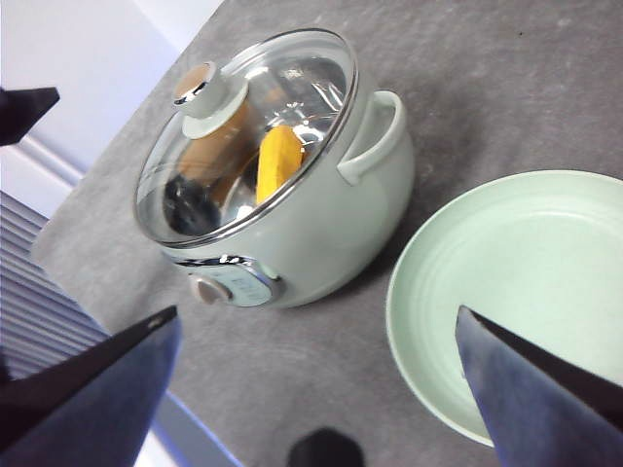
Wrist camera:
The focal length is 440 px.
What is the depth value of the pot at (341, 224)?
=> about 34.1 cm
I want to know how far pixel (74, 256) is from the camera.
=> about 74.7 cm
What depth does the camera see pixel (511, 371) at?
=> about 8.6 cm
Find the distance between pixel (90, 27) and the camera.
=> about 109.5 cm
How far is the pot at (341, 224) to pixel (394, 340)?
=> about 9.7 cm
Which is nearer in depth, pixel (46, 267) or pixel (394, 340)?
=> pixel (394, 340)
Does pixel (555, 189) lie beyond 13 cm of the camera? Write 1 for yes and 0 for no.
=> 1
